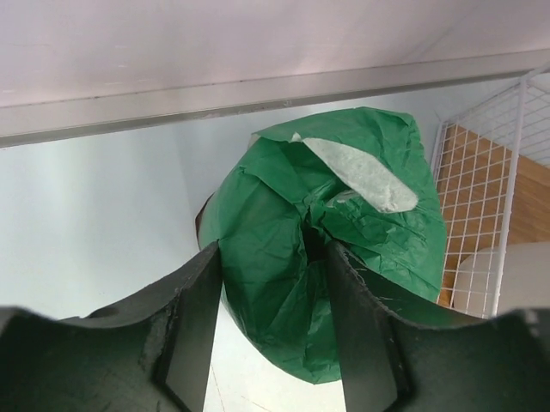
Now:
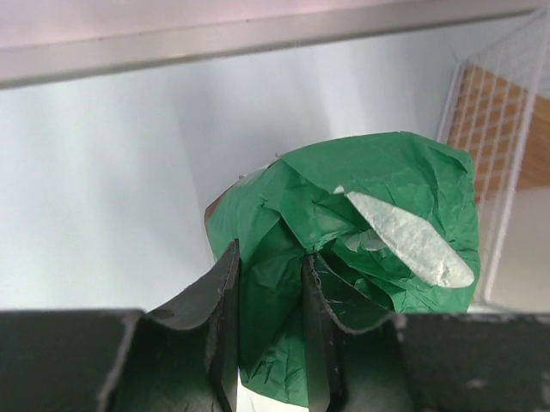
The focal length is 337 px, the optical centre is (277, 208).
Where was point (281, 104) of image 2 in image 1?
hidden
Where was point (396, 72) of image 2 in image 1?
hidden
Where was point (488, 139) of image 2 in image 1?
[476, 196]
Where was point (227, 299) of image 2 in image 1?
on the gripper
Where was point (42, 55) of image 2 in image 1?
[36, 113]
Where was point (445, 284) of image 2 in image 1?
moved
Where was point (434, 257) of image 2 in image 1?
moved
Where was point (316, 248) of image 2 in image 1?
moved
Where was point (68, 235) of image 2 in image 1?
[49, 297]
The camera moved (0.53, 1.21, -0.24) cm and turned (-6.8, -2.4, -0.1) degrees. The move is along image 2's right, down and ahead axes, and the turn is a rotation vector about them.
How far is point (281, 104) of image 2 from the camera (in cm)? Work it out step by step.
Match in image 1: hidden, so can't triangulate
Depth ≈ 24.9 cm
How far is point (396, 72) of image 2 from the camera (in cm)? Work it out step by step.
Match in image 1: hidden, so can't triangulate
Depth ≈ 27.1 cm
